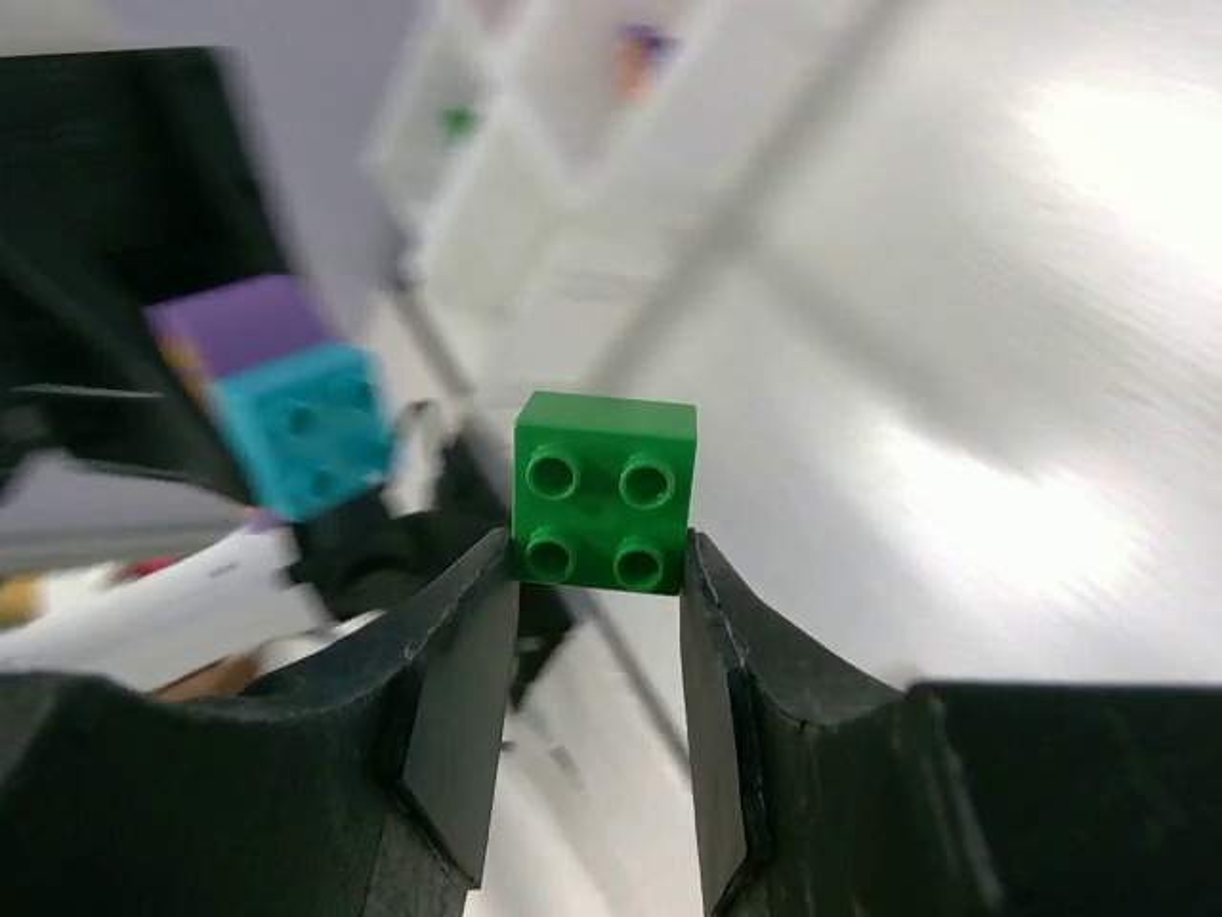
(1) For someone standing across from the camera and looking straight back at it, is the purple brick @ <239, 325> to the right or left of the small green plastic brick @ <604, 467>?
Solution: Right.
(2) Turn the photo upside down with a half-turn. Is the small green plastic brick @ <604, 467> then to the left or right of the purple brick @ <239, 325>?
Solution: Left.
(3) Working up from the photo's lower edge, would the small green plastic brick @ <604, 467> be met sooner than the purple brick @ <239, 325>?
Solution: Yes.
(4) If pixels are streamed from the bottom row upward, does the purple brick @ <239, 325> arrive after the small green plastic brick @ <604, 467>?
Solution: Yes.
